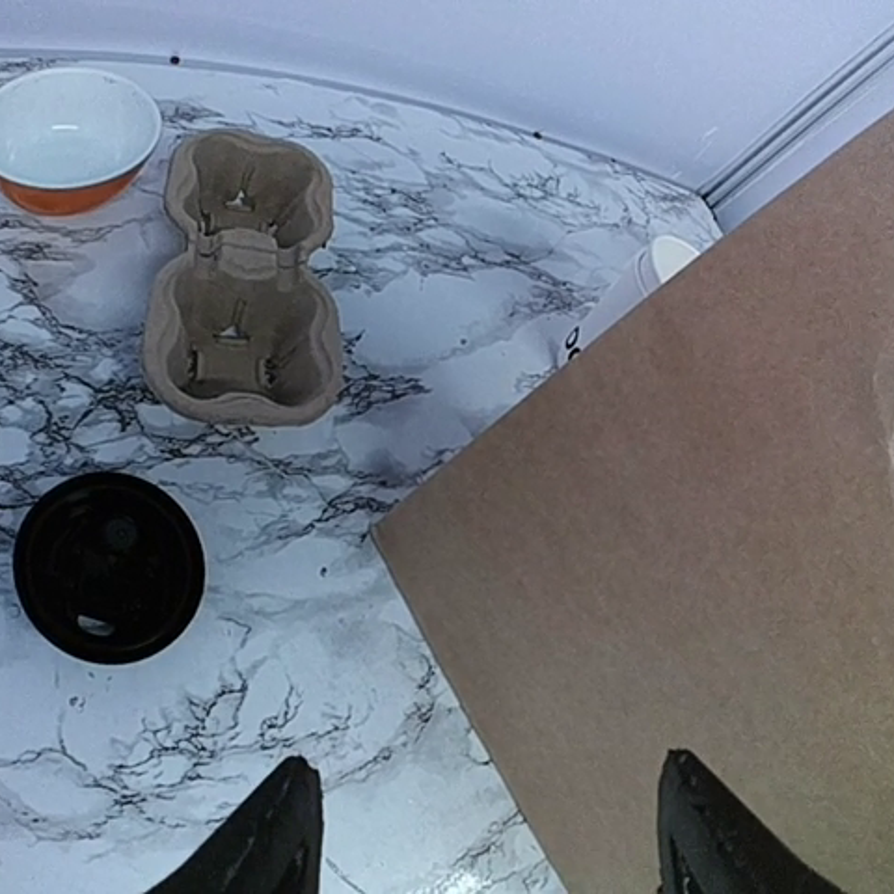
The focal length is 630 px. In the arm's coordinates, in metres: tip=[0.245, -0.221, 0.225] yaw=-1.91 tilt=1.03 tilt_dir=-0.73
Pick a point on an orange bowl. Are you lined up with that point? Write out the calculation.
Orange bowl: at (64, 135)
Spot straight below the gripper: (244, 759)
Error right in the picture ≈ -0.192 m
Error up in the picture ≈ 0.331 m
Picture right, in the arm's axes = (cos(yaw), sin(yaw)) = (cos(-1.91), sin(-1.91)) = (-0.333, -0.943)
Picture up, in the arm's axes = (-sin(yaw), cos(yaw)) = (0.943, -0.333)
Move = error right × picture right + error up × picture up = -0.192 × (-0.333, -0.943) + 0.331 × (0.943, -0.333) = (0.376, 0.071) m
New position = tip + move = (0.245, -0.221) + (0.376, 0.071) = (0.621, -0.150) m
Distance to move = √(0.376² + 0.071²) = 0.383 m
Lined up (within 0.02 m)? 0.383 ≥ 0.02, so no
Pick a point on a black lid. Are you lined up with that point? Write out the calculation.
Black lid: at (108, 567)
Spot straight below the gripper: (244, 759)
Error right in the picture ≈ -0.076 m
Error up in the picture ≈ 0.080 m
Picture right, in the arm's axes = (cos(yaw), sin(yaw)) = (cos(-1.91), sin(-1.91)) = (-0.333, -0.943)
Picture up, in the arm's axes = (-sin(yaw), cos(yaw)) = (0.943, -0.333)
Move = error right × picture right + error up × picture up = -0.076 × (-0.333, -0.943) + 0.080 × (0.943, -0.333) = (0.101, 0.045) m
New position = tip + move = (0.245, -0.221) + (0.101, 0.045) = (0.346, -0.176) m
Distance to move = √(0.101² + 0.045²) = 0.111 m
Lined up (within 0.02 m)? 0.111 ≥ 0.02, so no
